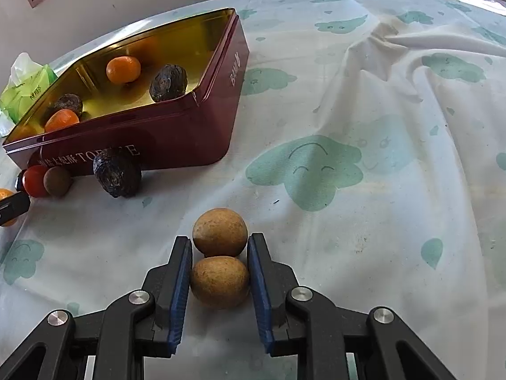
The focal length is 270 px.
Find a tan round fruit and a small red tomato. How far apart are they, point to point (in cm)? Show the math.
Tan round fruit: at (220, 232), depth ≈ 11.3 cm
Small red tomato: at (32, 180), depth ≈ 20.0 cm
Offset across the image ≈ 16.6 cm
Depth offset = 20.0 - 11.3 = 8.7 cm
Straight-line distance = √(offset across the image² + depth offset²) = √(16.6² + 8.7²) = 18.7 cm
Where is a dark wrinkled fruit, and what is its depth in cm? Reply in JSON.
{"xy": [116, 170], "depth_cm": 16.7}
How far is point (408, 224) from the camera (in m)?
0.104
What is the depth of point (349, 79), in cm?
18.0
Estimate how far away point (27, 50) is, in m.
0.838
